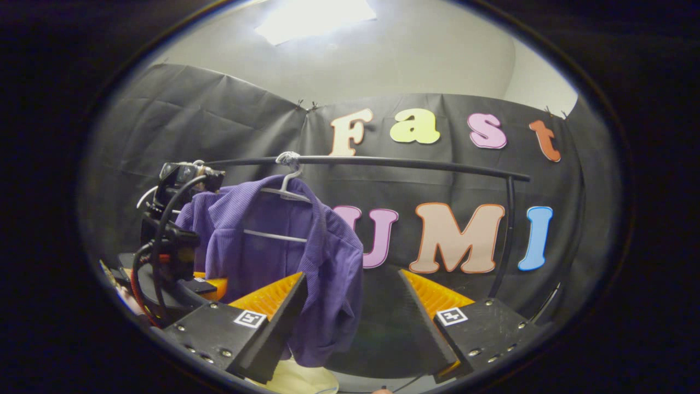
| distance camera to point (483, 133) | 22.5 inches |
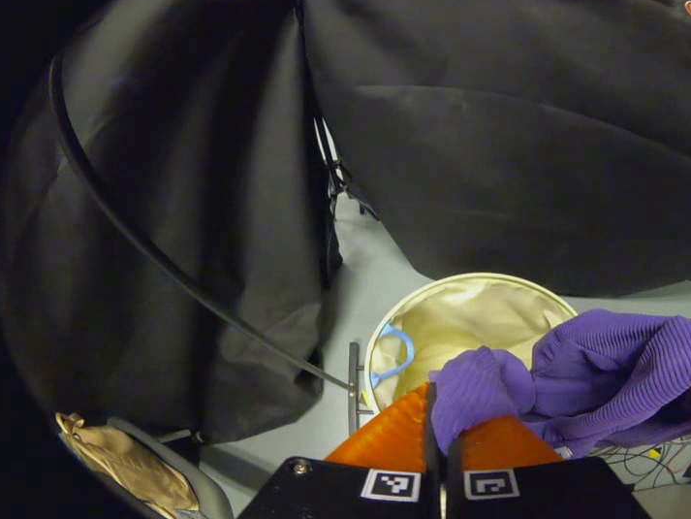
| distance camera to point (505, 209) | 22.3 inches |
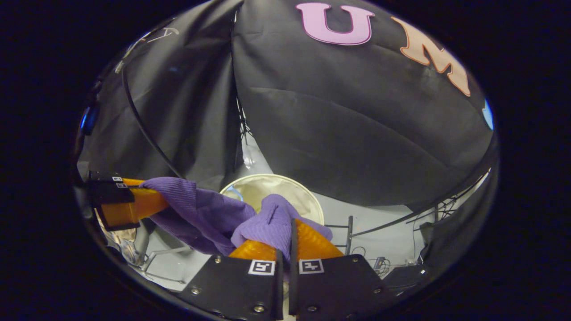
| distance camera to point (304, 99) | 19.0 inches |
